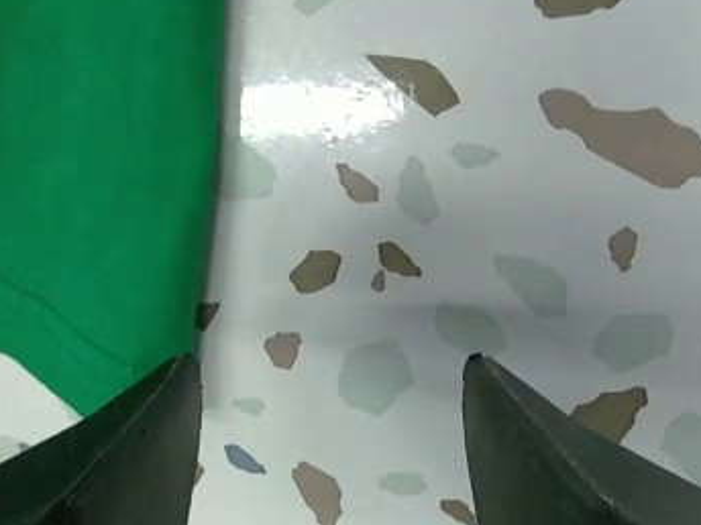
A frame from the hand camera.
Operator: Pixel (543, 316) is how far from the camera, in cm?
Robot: 16.0 centimeters.
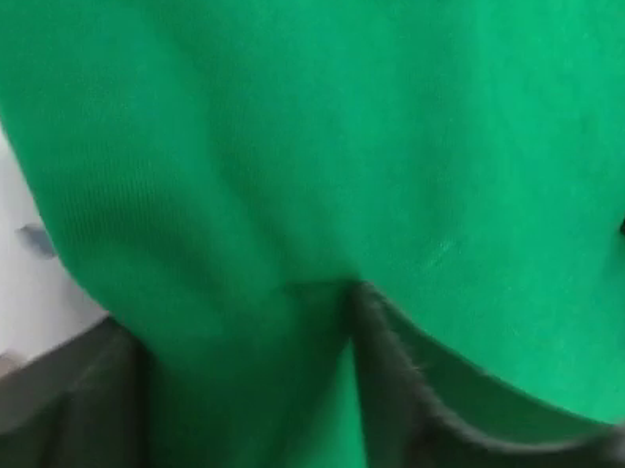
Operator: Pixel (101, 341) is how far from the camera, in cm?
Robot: 10.2 centimeters.
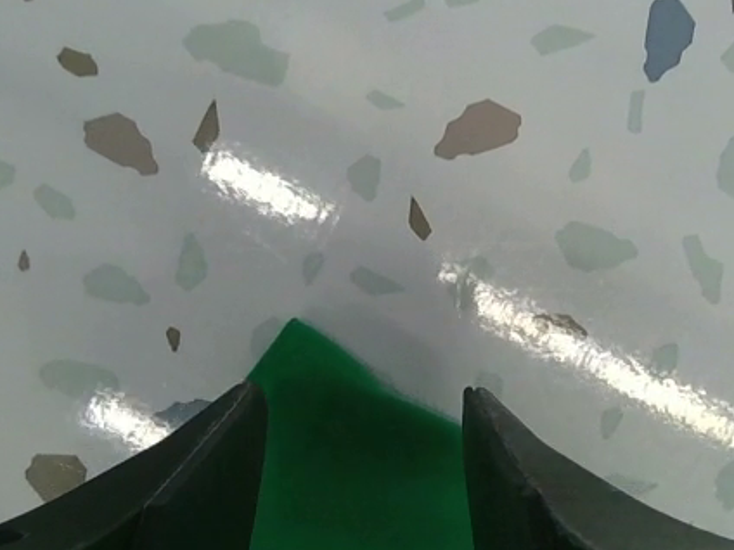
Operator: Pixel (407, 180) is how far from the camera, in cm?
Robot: 16.9 centimeters.
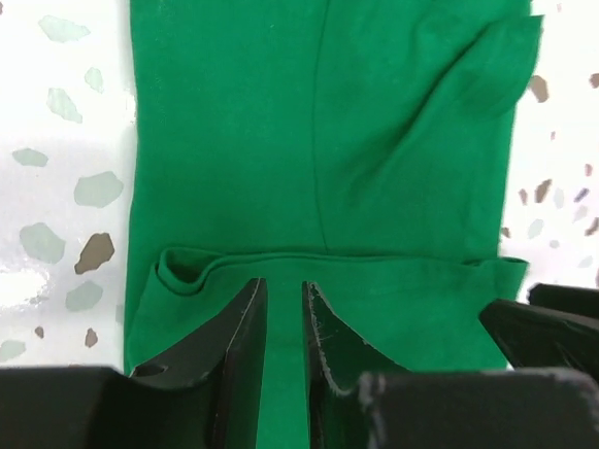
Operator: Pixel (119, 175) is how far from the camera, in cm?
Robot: 17.3 centimeters.
